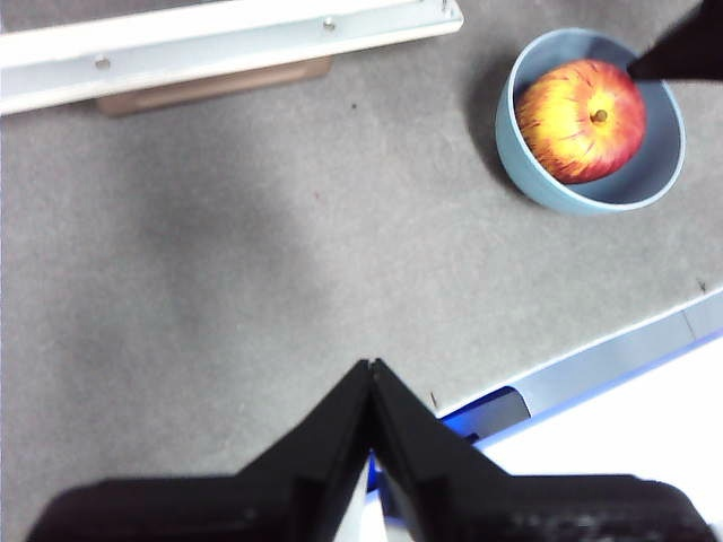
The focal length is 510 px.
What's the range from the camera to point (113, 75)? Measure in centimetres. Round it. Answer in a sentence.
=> The camera is 25cm from point (113, 75).
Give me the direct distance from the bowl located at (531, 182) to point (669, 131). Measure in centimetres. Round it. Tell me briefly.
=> Close to 10cm.
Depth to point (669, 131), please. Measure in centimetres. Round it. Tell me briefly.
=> Roughly 32cm.
